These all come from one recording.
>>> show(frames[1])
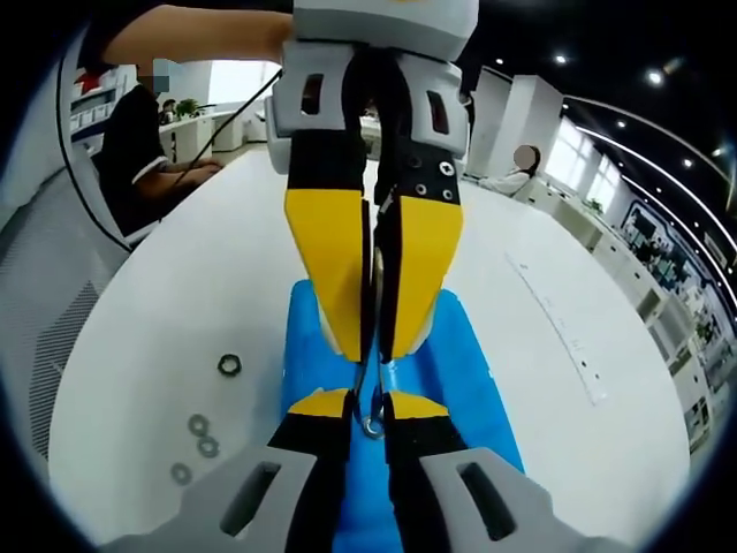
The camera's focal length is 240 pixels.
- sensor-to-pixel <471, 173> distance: 379 centimeters.
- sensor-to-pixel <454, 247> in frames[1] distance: 7 centimeters.
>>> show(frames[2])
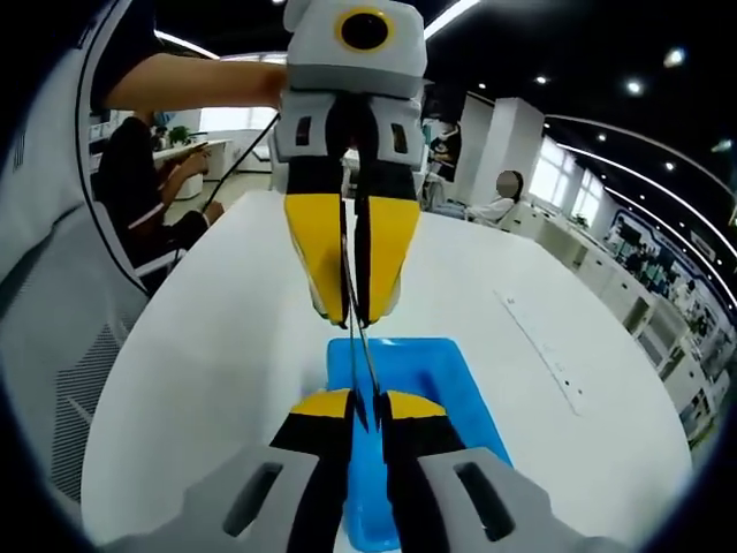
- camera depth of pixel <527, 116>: 268 centimeters.
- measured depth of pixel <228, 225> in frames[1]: 29 centimeters.
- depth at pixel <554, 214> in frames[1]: 216 centimeters.
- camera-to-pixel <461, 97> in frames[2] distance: 130 centimeters.
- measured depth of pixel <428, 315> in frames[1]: 7 centimeters.
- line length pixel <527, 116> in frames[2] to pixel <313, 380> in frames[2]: 457 centimeters.
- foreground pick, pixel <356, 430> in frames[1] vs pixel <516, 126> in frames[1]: Pixel <356, 430> in frames[1].
